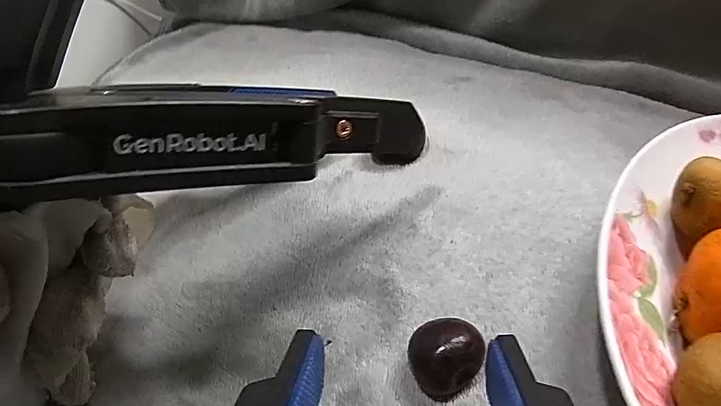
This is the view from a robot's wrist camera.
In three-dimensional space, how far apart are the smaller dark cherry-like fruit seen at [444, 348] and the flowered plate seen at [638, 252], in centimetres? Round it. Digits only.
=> 7
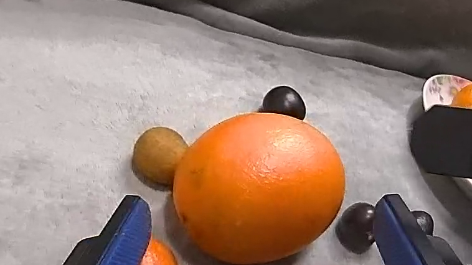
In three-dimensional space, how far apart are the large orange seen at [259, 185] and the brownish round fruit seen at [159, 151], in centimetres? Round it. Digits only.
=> 6
